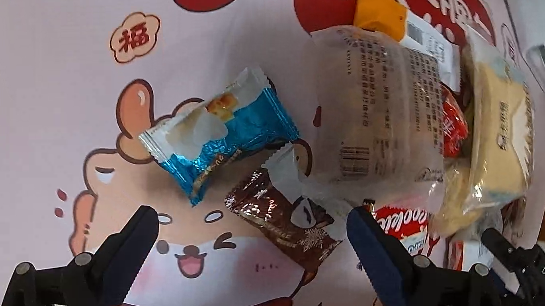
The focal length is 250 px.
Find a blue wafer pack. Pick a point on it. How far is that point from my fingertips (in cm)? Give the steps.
Where the fingertips would meet: pixel (249, 205), depth ≈ 13.1 cm
Blue wafer pack: pixel (228, 128), depth ≈ 12.5 cm
Ahead = object depth - fingertip depth = 12.5 - 13.1 = -0.6 cm
Right of the fingertips ≈ -1.1 cm
Down from the fingertips ≈ -4.2 cm
Total distance = √(ahead² + right² + down²) = √((-0.6)² + (-1.1)² + (-4.2)²) = 4.4 cm
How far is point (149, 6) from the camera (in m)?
0.140
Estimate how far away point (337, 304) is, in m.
0.152
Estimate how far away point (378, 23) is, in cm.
14.8
